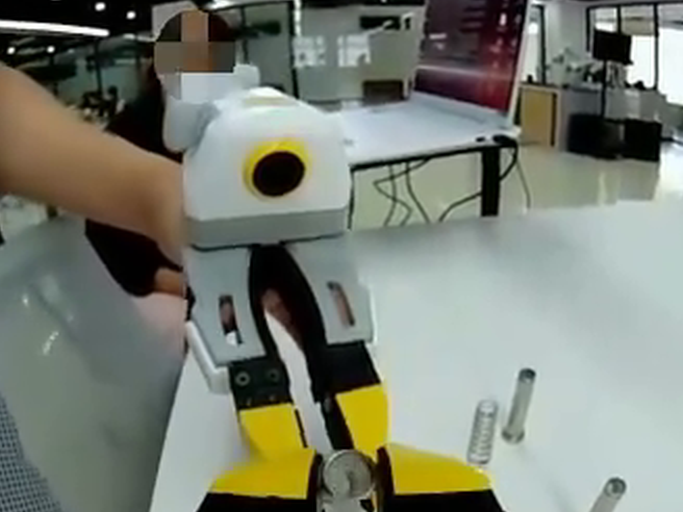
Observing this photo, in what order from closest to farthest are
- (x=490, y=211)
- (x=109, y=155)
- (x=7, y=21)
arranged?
1. (x=109, y=155)
2. (x=490, y=211)
3. (x=7, y=21)

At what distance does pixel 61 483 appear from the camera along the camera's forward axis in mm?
202

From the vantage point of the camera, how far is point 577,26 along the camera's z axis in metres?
4.876

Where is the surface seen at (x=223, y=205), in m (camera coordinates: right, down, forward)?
(-0.050, -0.022, 0.183)

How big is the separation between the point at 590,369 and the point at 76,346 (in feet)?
1.344

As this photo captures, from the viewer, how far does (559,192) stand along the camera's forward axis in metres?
3.287

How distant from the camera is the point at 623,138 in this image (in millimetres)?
4114

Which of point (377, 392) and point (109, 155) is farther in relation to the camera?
point (109, 155)

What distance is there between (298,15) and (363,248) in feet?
18.034

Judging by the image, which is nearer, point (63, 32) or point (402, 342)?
point (402, 342)

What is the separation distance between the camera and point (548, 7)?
489.6cm

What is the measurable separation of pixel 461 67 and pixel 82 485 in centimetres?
68.6

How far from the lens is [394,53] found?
5.257 m

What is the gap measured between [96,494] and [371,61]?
5766 millimetres

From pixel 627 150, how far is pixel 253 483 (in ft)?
17.620

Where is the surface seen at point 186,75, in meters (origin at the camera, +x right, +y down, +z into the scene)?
(-0.070, -0.082, 0.181)

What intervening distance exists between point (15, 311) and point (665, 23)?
6618mm

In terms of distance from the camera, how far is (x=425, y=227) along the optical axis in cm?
65.7

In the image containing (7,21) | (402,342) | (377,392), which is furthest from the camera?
(7,21)

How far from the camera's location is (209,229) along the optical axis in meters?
0.190

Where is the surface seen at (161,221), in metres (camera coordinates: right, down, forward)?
(-0.107, -0.021, 0.247)

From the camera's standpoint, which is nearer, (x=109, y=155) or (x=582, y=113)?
(x=109, y=155)

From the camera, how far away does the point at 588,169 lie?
12.697ft
